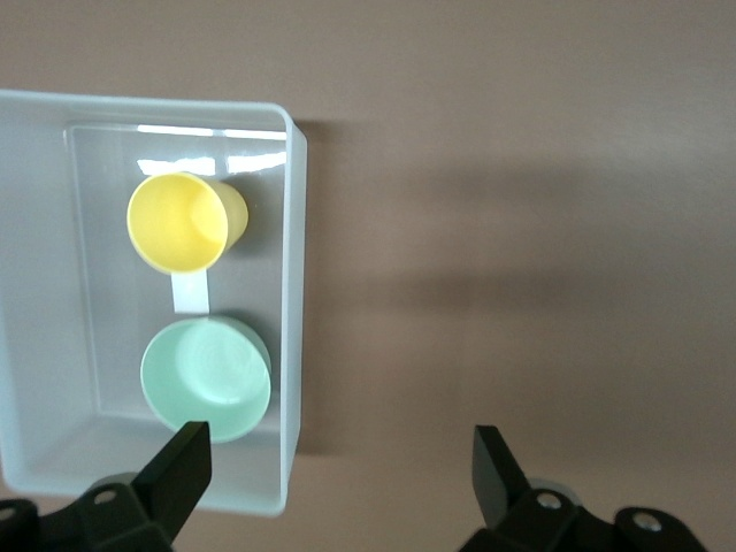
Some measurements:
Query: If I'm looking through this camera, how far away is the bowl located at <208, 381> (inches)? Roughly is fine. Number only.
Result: 18
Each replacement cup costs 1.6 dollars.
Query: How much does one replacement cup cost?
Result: 1.6 dollars
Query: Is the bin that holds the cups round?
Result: No, it's rectangular.
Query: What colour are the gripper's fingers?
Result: Black
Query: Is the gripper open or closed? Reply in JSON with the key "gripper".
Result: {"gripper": "open"}
